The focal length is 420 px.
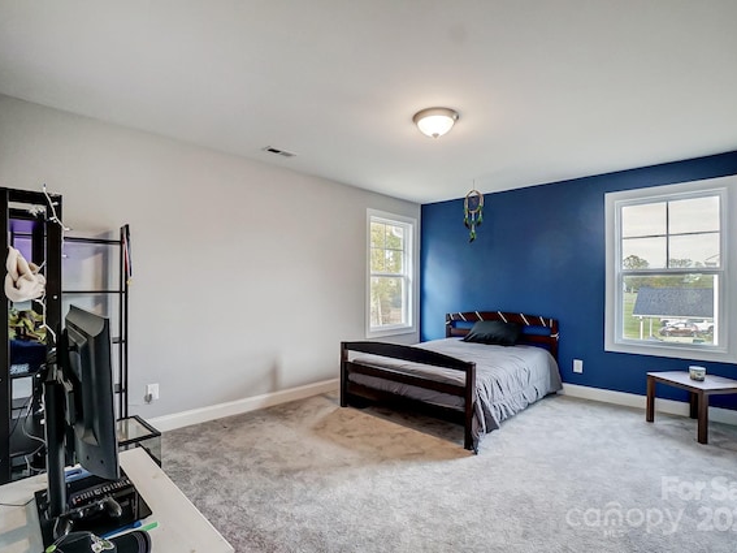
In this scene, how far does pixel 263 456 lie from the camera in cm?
294

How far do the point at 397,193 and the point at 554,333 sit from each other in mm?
2544

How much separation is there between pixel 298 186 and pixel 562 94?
2721mm

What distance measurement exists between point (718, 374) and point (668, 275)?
971 millimetres

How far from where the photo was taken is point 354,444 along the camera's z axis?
3.14m

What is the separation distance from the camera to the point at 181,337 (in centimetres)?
355

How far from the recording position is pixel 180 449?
10.0ft

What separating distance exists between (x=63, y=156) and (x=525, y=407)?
4328 mm

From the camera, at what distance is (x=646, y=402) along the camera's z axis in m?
3.81

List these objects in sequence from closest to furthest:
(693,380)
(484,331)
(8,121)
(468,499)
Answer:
(468,499) < (8,121) < (693,380) < (484,331)

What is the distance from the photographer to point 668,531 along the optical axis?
2.04 metres

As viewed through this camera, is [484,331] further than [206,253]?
Yes

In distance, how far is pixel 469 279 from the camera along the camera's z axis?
552 centimetres

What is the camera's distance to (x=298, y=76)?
244 cm

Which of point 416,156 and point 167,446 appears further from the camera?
point 416,156

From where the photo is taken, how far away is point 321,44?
212 cm

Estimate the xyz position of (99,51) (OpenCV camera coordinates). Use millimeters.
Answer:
(-1398, -1171, 2215)

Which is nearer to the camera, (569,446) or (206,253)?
(569,446)

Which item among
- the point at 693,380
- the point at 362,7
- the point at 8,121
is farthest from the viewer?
the point at 693,380

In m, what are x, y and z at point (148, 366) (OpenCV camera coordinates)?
(-1.73, 0.71, 3.36)

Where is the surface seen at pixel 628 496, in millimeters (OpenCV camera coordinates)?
(1503, 1269, 2372)

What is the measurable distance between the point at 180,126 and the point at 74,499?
2780 millimetres

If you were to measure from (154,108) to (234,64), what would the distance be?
3.07 feet
